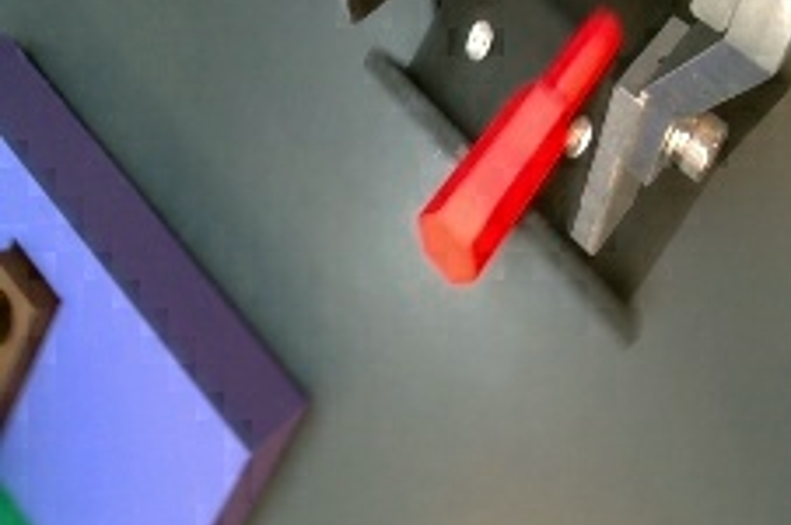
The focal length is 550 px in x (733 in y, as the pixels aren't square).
Of the purple board and the red peg, the camera is farther from the purple board.
The real-world length of the red peg comes to approximately 4.0 in.
Side to side, the width of the red peg is about 0.9 in.
